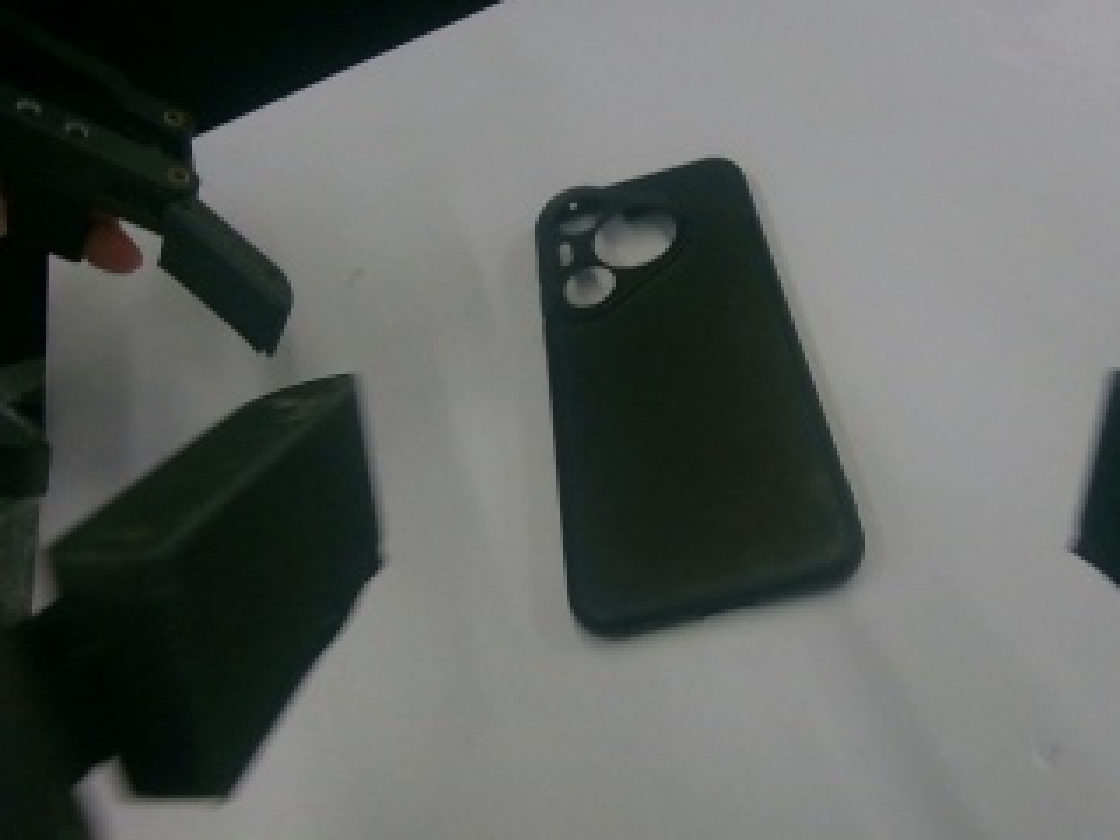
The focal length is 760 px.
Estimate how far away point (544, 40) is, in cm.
36.2
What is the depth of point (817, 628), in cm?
18.9
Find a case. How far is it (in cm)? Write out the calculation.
Pixel: (694, 393)
Edges: (553, 423), (805, 363)
Apparent size = sqrt((805 - 553)**2 + (423 - 363)**2) = 259 px
True size ~ 7.6 cm
Depth = focal length * true size / apparent size = 760 * 7.6 / 259 = 22.3 cm
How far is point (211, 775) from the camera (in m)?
0.061
